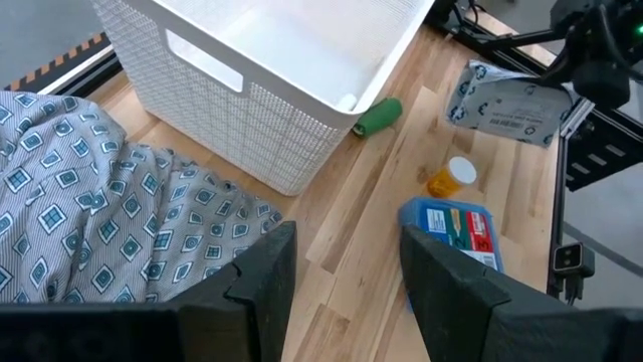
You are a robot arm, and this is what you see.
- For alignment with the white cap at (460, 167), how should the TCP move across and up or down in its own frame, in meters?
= 0.190 to the right / 0.085 down
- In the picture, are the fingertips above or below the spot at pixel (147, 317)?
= above
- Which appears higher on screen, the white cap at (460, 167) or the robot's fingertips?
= the white cap at (460, 167)
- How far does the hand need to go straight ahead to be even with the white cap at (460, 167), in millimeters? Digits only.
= 362
